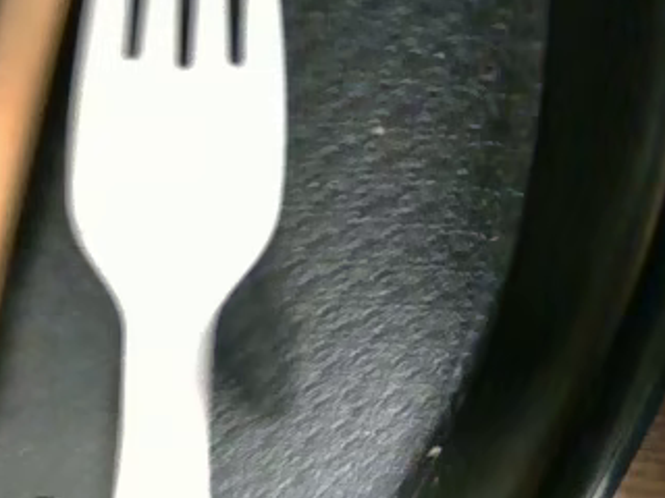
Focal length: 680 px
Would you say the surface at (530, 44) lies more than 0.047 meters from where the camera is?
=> yes
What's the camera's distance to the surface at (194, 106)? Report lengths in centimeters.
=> 9.2 centimeters
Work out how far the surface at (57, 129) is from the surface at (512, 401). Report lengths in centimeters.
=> 8.5 centimeters
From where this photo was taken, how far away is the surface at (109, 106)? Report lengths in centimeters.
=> 9.0 centimeters
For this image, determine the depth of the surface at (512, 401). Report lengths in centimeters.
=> 11.9 centimeters
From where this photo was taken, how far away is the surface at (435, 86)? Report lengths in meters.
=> 0.101 meters
